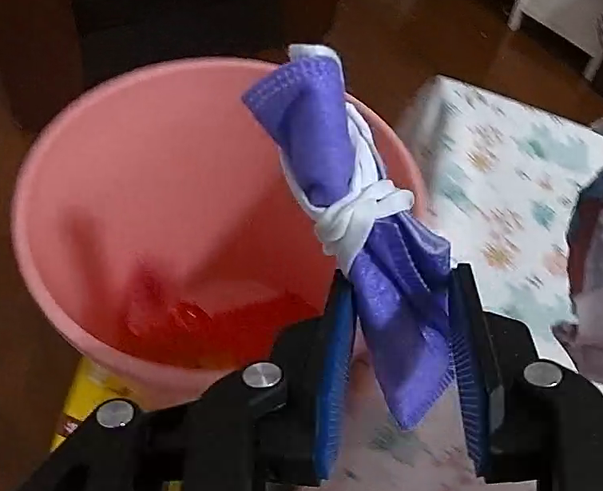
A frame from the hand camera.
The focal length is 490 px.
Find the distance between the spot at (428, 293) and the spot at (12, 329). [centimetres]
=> Just about 80.2 cm.
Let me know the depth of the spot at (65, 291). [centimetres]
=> Depth: 25.3 cm.
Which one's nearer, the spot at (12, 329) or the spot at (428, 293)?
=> the spot at (428, 293)
